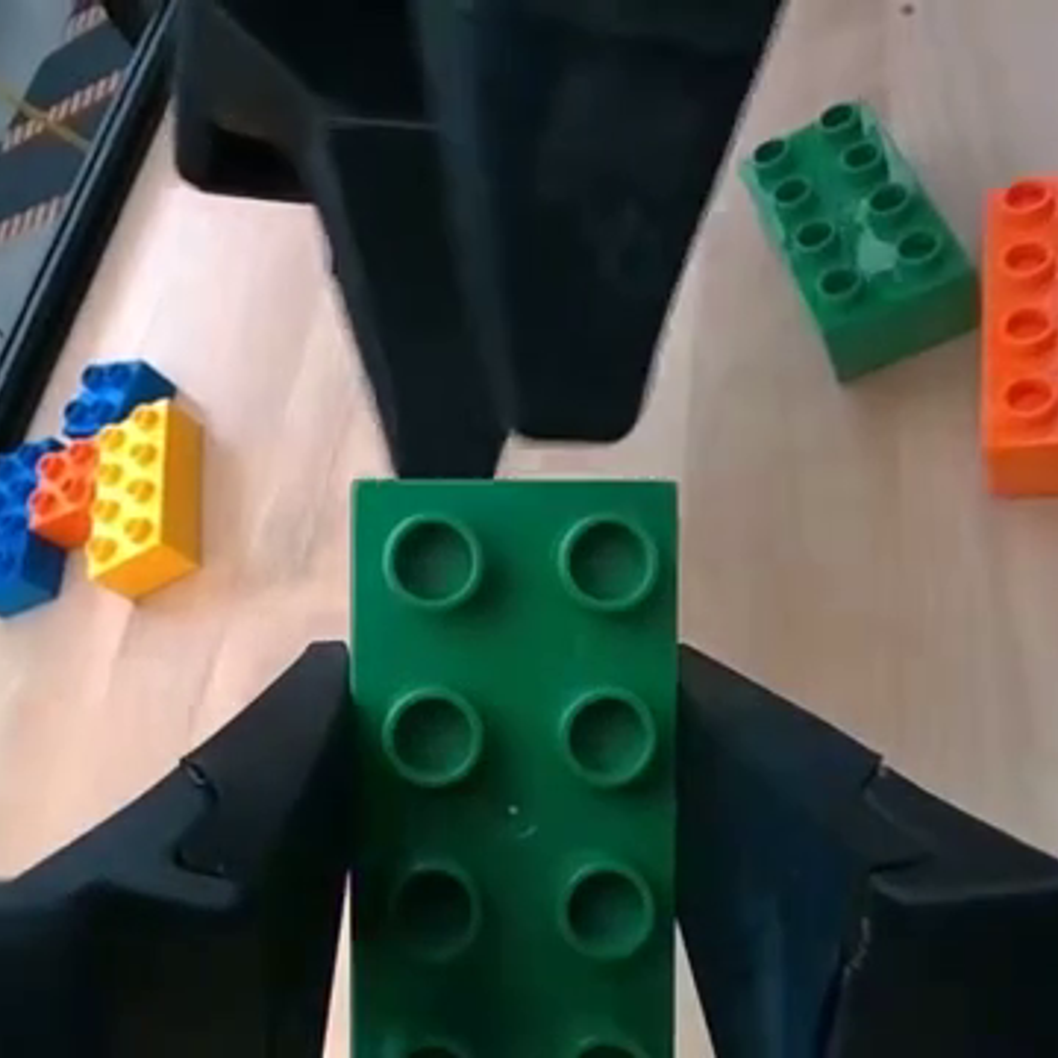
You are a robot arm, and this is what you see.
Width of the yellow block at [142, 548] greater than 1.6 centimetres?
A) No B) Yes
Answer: B
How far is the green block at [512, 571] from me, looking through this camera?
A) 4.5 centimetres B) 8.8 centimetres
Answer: B
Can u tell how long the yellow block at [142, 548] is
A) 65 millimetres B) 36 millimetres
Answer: A
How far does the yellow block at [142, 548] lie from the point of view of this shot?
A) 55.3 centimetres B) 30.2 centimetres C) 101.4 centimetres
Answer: B
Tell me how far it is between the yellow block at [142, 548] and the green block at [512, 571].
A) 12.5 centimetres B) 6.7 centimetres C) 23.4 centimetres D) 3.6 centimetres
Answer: C
